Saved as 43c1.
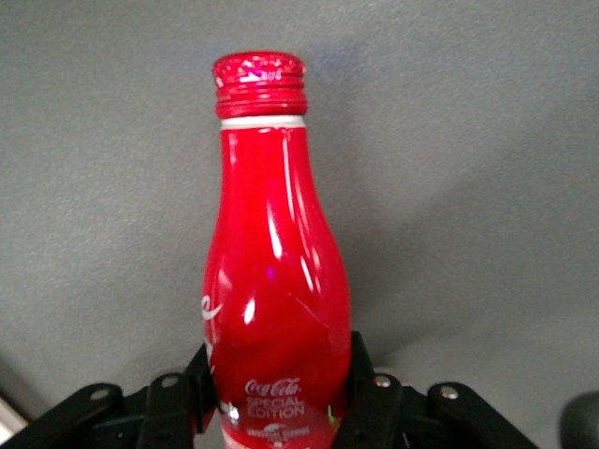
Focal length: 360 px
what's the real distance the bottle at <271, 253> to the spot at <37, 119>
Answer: About 10.3 centimeters apart.
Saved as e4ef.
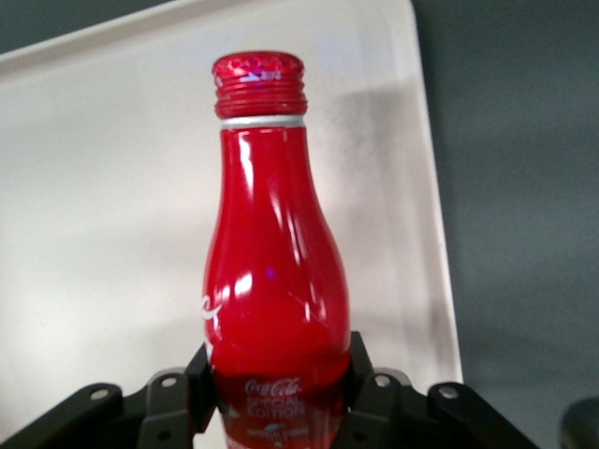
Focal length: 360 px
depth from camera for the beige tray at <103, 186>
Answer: The camera is 20.1 centimeters from the beige tray at <103, 186>.
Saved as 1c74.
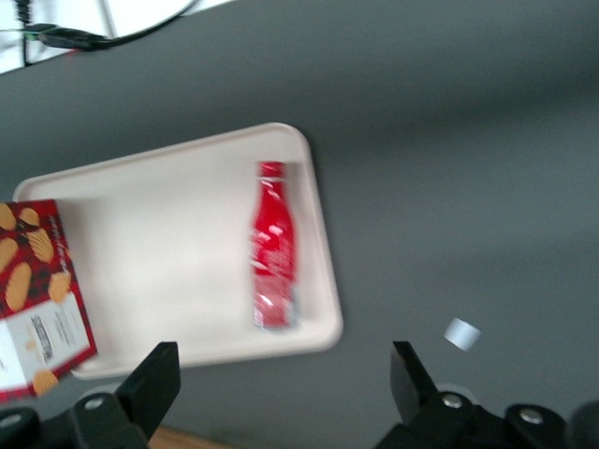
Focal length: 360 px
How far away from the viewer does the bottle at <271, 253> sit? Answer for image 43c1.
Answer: Looks like 10.2 centimeters.
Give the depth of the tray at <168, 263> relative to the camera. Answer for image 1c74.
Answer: About 45.3 centimeters.
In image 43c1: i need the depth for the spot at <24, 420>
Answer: 16.4 centimeters, roughly.
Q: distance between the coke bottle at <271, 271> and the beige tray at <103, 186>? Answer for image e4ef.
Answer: Best guess: 14.4 centimeters.
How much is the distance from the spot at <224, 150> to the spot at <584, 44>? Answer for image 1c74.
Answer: Looks like 40.0 centimeters.
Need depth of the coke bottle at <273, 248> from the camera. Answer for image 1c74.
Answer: Estimated at 39.8 centimeters.
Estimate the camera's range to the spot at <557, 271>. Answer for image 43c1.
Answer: Close to 14.2 centimeters.
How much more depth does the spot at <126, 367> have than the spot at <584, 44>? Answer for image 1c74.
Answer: Just about 10.0 centimeters.
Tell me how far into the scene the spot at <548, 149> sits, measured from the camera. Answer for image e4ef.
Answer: Maybe 15.6 centimeters.
